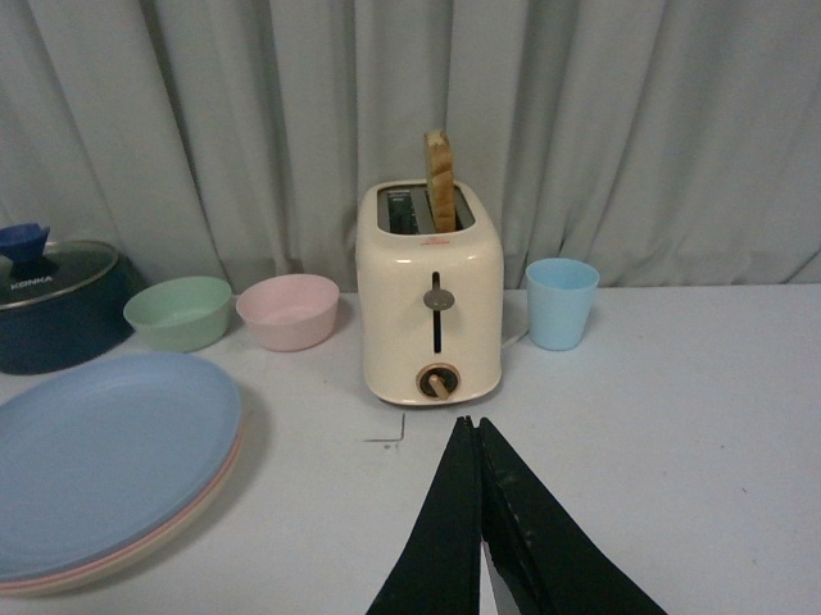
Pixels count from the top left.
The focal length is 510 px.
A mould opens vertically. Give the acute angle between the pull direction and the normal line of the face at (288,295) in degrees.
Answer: 54°.
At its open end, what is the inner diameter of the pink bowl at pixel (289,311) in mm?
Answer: 112 mm.
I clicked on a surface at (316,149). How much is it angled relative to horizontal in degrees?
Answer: 84°.
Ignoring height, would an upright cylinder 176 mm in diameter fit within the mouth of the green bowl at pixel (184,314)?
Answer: No.
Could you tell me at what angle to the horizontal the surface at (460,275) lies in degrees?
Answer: 76°.
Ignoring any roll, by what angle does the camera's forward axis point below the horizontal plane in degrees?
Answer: 30°.
